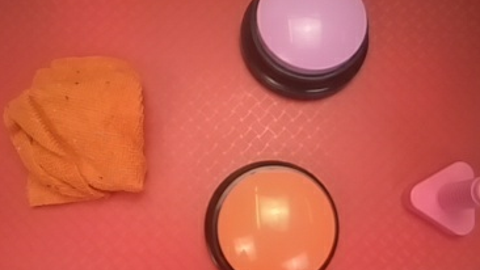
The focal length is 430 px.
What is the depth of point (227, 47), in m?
0.301
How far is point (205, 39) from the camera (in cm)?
30.2
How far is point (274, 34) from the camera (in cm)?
26.7
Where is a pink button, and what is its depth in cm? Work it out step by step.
Location: (308, 25)
Edges: (256, 20), (366, 20)
Apparent size = 366 - 256 = 110 px
Real size ≈ 7.0 cm
Distance from the camera = focal length × real size / apparent size = 430 × 7.0 / 110 = 27.4 cm
